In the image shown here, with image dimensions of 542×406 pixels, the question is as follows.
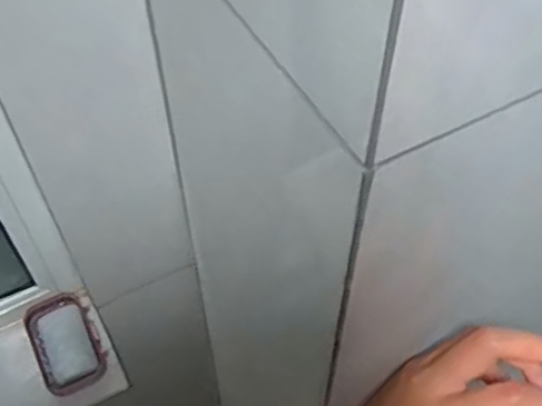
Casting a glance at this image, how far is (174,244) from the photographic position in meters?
0.622

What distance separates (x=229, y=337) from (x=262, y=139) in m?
0.248

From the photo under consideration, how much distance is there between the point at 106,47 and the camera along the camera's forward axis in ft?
1.419

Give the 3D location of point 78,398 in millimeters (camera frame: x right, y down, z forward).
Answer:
(-229, 233, 798)

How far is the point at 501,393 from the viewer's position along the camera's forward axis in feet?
1.301

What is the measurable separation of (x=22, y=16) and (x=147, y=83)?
0.105 metres

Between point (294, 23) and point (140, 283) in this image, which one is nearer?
point (294, 23)

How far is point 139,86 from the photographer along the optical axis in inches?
18.44

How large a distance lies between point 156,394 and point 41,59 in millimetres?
574

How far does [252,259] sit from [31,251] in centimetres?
30.3

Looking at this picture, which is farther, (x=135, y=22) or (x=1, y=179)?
(x=1, y=179)

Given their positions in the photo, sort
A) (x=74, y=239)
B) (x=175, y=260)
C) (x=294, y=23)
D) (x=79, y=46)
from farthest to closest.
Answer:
(x=175, y=260) > (x=74, y=239) > (x=294, y=23) > (x=79, y=46)

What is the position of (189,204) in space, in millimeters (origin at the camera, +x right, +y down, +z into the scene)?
(-70, 1, 584)

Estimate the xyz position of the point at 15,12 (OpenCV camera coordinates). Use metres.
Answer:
(-0.145, -0.108, 0.381)

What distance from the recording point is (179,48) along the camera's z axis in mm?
463

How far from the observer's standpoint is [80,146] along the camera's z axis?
0.488 metres

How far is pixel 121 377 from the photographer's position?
2.676 ft

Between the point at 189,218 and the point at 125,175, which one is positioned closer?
the point at 125,175

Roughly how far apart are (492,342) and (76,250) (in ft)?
1.142

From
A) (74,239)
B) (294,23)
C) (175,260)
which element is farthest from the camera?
(175,260)

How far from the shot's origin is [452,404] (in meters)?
0.403

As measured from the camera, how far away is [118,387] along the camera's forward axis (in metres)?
0.812

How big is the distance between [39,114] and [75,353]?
1.470 feet
